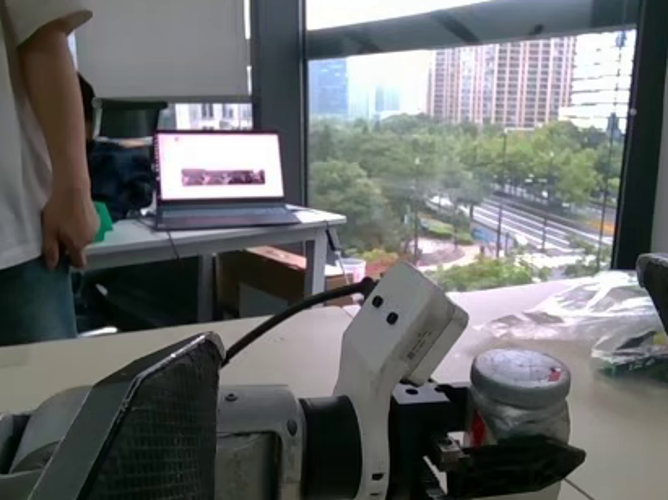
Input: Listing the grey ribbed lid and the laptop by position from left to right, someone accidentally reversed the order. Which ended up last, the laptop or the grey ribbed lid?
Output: The laptop
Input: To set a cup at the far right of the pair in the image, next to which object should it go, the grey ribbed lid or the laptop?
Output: The grey ribbed lid
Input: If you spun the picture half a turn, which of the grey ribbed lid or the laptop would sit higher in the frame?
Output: The grey ribbed lid
